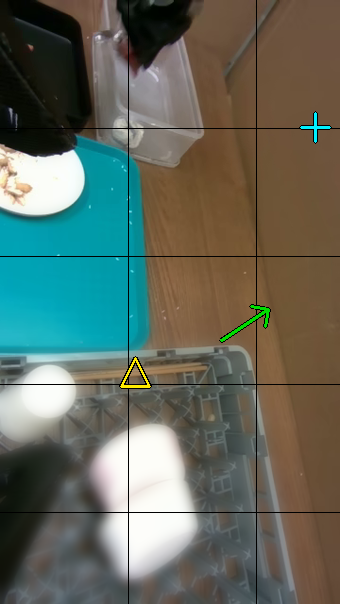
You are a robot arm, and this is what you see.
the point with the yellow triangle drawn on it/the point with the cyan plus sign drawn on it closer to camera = The point with the yellow triangle drawn on it.
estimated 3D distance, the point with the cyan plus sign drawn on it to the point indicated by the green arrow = 400 millimeters.
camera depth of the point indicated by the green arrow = 695 millimeters.
